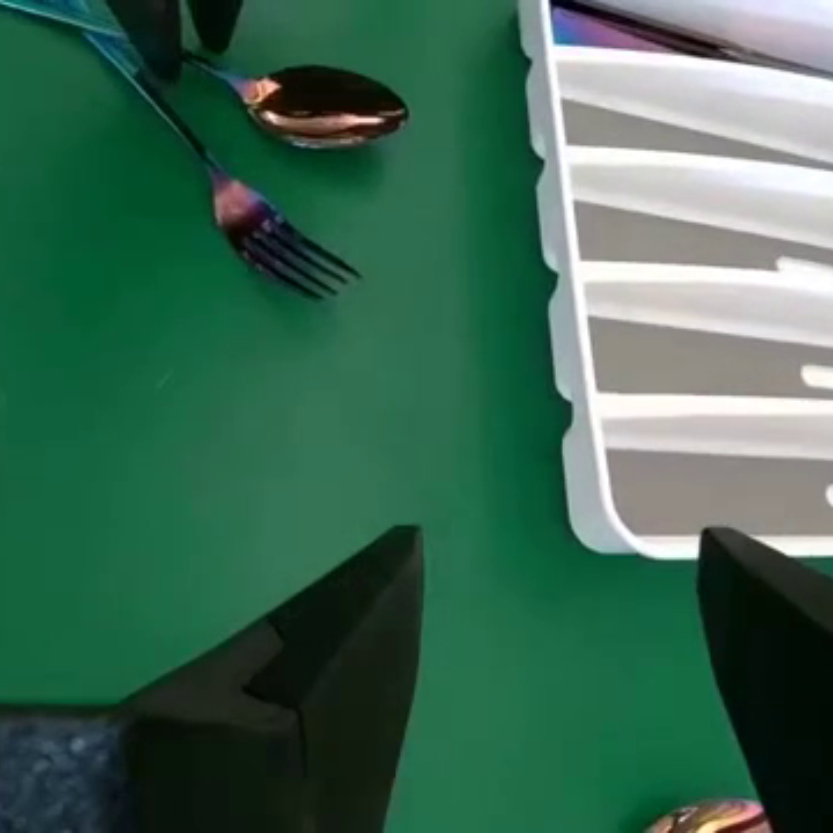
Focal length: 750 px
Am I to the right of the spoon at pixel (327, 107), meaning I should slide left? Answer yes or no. Yes.
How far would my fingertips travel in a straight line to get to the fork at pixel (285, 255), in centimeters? 20.6 cm.
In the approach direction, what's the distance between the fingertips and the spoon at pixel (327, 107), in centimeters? 21.2 cm.
